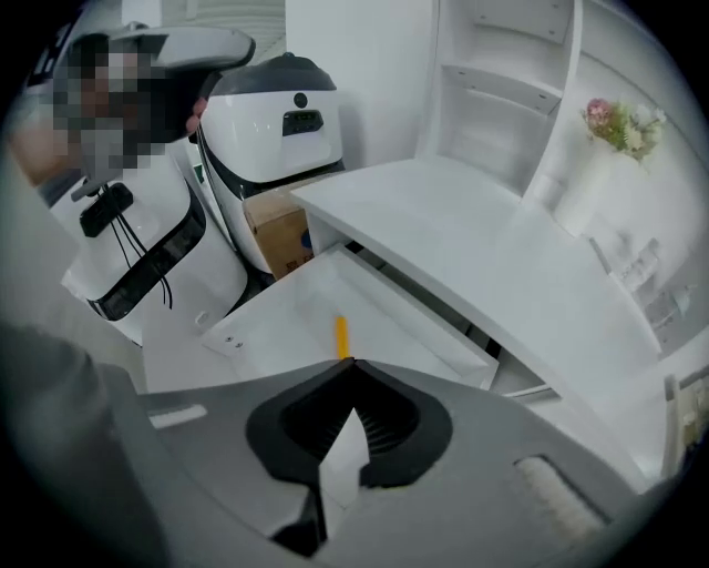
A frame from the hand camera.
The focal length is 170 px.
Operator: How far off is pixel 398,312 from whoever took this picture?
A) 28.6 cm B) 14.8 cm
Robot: A
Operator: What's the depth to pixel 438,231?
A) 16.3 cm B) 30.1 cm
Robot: A
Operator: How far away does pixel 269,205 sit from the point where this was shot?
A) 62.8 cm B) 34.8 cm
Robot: B
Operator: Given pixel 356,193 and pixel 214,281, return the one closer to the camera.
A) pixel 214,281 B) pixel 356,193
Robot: B
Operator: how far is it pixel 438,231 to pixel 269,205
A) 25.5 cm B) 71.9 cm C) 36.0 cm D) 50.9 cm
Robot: C
